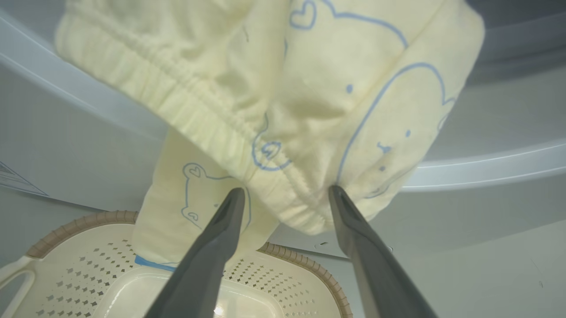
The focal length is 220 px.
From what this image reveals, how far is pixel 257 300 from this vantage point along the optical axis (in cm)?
25.2

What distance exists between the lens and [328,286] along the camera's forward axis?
0.189 metres

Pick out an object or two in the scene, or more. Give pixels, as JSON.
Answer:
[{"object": "clothes", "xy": [309, 88]}]

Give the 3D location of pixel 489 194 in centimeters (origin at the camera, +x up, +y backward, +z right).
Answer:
(-3.4, -17.8, 17.3)

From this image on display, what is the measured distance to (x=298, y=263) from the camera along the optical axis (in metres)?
0.204

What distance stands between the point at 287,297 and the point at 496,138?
22.6 cm

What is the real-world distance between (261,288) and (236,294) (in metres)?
0.039

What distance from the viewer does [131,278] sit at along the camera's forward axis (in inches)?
9.49

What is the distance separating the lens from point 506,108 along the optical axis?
0.129 meters

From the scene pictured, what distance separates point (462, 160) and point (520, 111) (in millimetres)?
44

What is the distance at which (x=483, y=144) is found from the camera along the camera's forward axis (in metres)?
0.142

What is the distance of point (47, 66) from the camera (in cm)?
11.0

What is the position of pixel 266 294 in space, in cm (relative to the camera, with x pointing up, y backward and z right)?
(-15.8, -24.3, -1.9)

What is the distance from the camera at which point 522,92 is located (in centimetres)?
12.1
